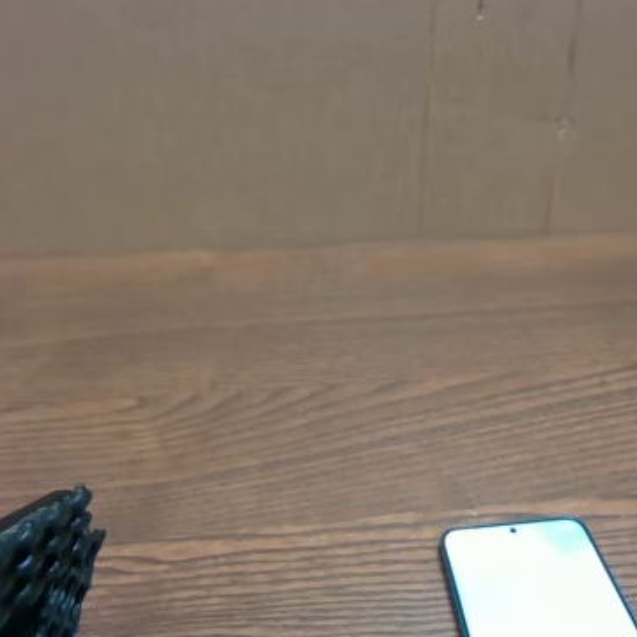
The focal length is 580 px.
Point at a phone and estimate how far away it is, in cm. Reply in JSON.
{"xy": [533, 584], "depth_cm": 26.9}
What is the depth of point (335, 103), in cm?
55.6
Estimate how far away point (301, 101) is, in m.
0.551
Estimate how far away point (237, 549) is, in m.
0.286
